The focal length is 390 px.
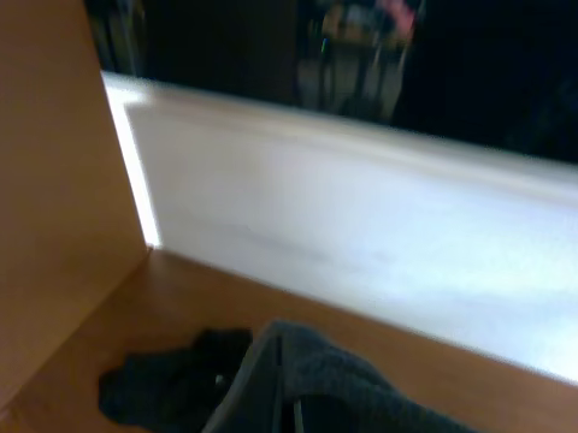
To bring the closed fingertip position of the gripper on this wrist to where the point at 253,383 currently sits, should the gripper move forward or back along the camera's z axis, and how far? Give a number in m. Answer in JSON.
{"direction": "back", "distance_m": 0.026}

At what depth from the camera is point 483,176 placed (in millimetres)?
549

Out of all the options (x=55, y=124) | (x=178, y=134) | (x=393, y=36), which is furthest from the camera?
(x=178, y=134)

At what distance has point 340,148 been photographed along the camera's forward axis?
1.994 feet

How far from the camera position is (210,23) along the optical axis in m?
0.740

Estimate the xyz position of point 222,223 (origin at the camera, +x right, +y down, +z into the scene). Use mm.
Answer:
(-138, 14, 809)

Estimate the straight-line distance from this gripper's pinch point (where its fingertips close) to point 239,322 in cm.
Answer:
71.7

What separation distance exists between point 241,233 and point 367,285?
10.75 inches

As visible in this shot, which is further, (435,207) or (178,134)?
(178,134)

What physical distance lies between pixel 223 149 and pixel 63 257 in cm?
33.3

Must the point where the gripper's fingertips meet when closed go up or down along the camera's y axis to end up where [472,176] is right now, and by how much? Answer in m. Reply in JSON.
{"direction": "up", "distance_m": 0.092}

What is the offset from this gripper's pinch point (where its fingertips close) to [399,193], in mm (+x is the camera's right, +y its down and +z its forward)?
(173, -71, 518)

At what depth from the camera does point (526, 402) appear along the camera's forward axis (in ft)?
2.211

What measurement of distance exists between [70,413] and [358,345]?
508 millimetres

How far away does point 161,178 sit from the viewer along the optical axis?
0.795 metres

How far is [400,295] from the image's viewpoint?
739 millimetres

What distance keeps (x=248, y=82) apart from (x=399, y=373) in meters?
0.627

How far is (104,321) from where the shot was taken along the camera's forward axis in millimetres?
769

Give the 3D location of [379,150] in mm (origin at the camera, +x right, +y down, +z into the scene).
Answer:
(137, -99, 587)

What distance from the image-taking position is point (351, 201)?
657 mm

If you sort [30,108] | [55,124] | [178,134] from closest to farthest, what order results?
[30,108], [55,124], [178,134]

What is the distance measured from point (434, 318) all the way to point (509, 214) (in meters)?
0.270

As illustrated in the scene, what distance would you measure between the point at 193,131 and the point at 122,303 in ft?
1.276

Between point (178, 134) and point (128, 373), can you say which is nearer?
point (128, 373)

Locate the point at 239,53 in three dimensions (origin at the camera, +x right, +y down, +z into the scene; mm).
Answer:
(-96, -315, 754)

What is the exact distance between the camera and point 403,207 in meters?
0.625

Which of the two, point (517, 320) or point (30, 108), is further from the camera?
point (517, 320)
